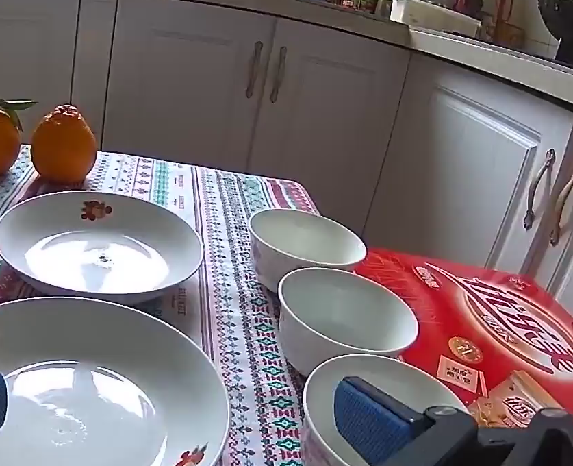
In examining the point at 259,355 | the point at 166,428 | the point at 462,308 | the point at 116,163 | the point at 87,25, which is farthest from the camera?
the point at 87,25

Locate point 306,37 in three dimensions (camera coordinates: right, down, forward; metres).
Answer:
(0.065, -0.481, 1.204)

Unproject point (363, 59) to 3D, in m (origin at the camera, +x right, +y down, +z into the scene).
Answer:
(0.212, -0.442, 1.262)

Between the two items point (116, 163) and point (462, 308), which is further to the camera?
point (116, 163)

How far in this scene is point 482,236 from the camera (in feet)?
3.170

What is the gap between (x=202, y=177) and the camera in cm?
69.8

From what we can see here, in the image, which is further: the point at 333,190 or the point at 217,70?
the point at 333,190

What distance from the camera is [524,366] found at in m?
0.486

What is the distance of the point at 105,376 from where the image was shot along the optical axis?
0.302 meters

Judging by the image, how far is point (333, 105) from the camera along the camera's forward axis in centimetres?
130.2

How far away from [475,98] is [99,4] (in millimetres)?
863

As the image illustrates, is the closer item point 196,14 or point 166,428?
point 166,428

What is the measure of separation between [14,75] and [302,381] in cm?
108.1

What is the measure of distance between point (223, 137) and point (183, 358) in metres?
1.020

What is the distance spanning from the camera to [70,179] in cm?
56.2

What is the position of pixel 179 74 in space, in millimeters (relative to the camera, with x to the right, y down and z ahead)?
(-246, -386, 1175)

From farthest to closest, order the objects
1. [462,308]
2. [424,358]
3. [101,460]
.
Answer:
[462,308], [424,358], [101,460]

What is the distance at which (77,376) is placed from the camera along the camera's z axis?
0.296m

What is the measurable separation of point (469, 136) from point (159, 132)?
73.7 centimetres

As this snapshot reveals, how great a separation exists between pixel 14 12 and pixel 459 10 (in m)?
1.262

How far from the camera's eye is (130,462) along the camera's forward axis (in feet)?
0.810

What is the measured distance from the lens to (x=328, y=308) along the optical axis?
412mm

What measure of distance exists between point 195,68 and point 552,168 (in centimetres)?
82.8
